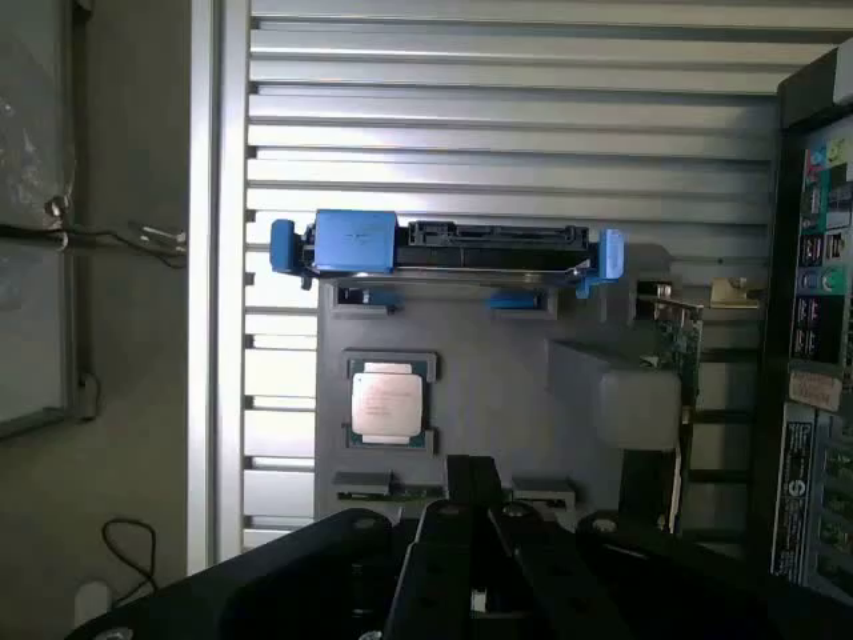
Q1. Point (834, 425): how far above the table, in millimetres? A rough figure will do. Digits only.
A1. 34

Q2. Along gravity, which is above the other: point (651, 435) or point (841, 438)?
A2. point (651, 435)

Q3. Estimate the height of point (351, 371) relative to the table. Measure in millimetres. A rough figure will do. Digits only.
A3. 21

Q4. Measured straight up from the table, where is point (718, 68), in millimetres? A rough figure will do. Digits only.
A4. 0

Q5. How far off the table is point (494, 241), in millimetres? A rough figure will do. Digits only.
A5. 160

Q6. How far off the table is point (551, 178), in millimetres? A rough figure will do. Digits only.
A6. 0

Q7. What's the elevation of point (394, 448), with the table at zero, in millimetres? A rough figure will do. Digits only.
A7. 20

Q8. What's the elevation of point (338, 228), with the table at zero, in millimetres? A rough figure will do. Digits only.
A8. 164

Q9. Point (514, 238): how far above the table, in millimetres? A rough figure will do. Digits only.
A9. 161

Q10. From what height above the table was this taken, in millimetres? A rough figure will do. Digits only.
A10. 338

